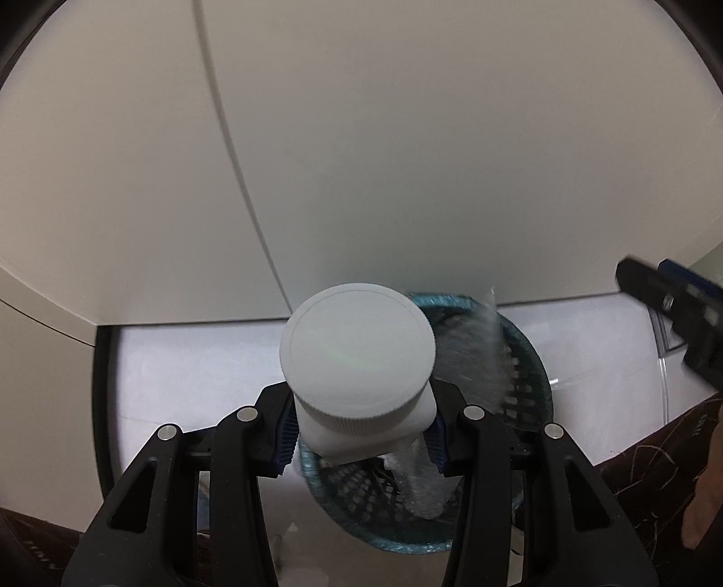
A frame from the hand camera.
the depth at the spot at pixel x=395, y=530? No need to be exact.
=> Somewhere near 21 cm.
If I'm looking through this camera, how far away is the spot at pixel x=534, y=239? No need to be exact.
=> 25 cm, roughly.
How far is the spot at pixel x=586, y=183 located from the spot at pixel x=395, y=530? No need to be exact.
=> I get 38 cm.
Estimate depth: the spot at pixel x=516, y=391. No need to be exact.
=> Depth: 26 cm.
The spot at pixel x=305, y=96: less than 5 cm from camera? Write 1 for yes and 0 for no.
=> 0
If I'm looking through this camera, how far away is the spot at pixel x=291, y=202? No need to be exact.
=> Roughly 18 cm from the viewpoint.
